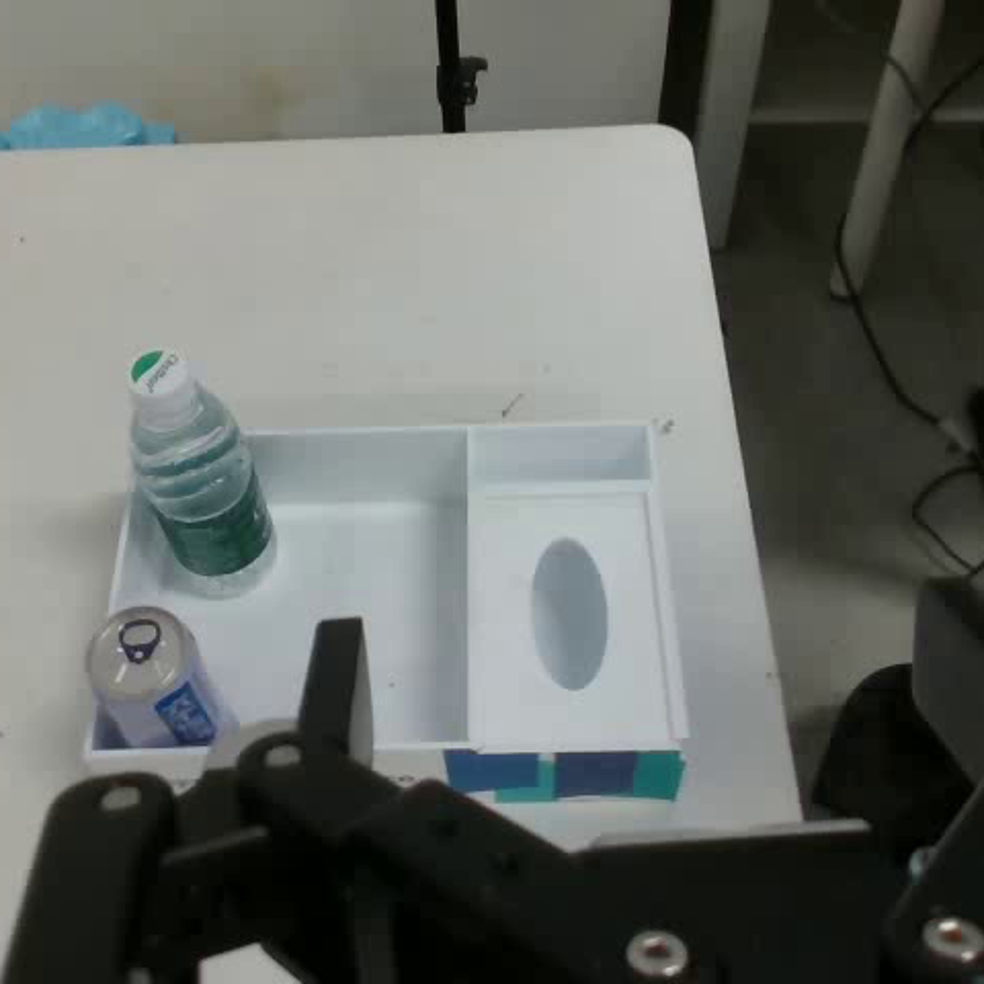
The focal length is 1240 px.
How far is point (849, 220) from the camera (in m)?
1.55
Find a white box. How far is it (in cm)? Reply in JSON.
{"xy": [396, 460], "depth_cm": 72.6}
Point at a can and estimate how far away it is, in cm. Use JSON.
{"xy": [156, 683], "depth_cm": 57.0}
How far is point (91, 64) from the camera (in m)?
1.30
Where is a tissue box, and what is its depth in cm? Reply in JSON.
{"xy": [568, 616], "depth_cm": 64.4}
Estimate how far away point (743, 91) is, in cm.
142.9
